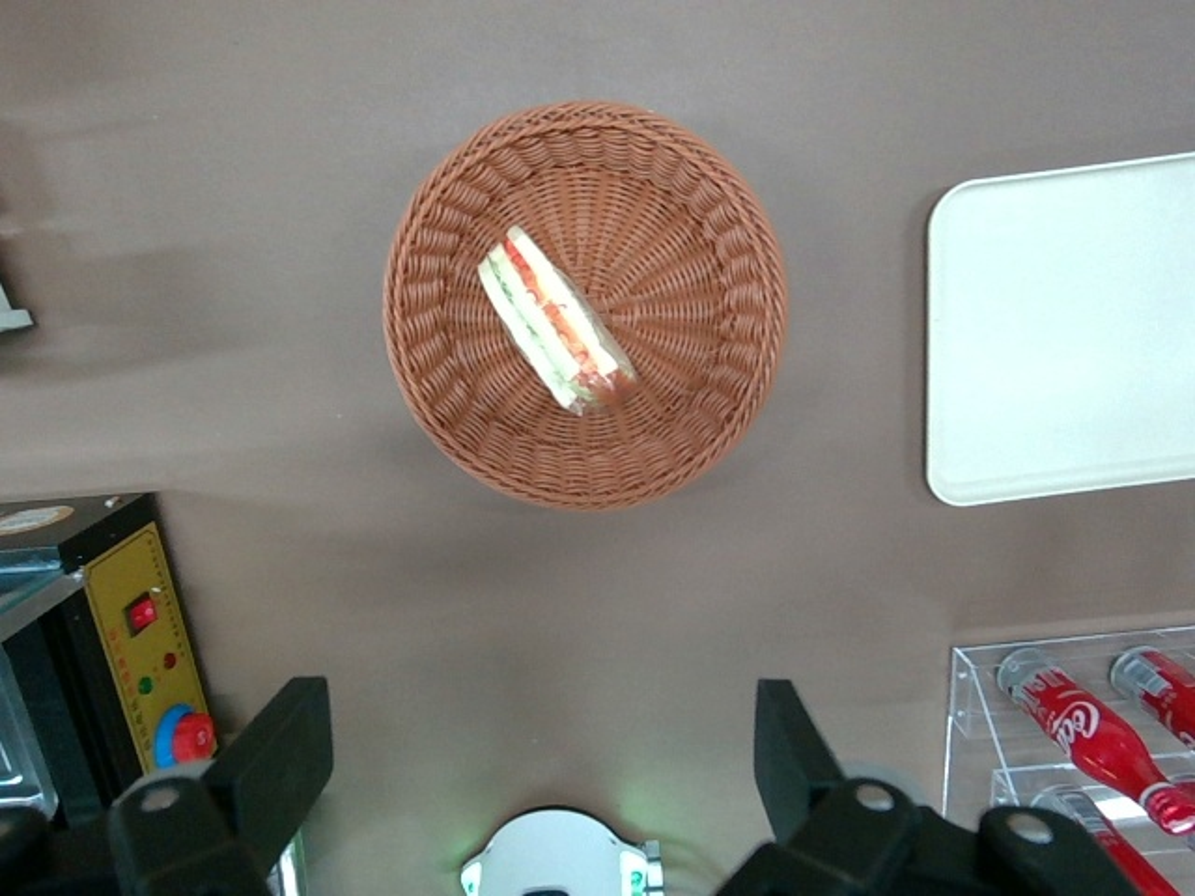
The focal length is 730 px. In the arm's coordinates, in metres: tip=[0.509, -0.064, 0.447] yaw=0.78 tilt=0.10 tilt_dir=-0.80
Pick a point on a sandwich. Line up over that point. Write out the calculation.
Sandwich: pixel (557, 322)
Going straight down, the gripper lands at: (580, 411)
Error right in the picture: about -0.016 m
Error up in the picture: about 0.055 m
Picture right, in the arm's axes = (cos(yaw), sin(yaw)) = (cos(0.78), sin(0.78)) = (0.711, 0.703)
Picture up, in the arm's axes = (-sin(yaw), cos(yaw)) = (-0.703, 0.711)
Move = error right * picture right + error up * picture up = -0.016 * (0.711, 0.703) + 0.055 * (-0.703, 0.711) = (-0.050, 0.028) m
Goal = tip + move = (0.509, -0.064) + (-0.050, 0.028) = (0.459, -0.036) m
Length of the move = sqrt((-0.050)^2 + 0.028^2) = 0.057 m
Lined up before the move (within 0.02 m)? 0.057 >= 0.02, so no
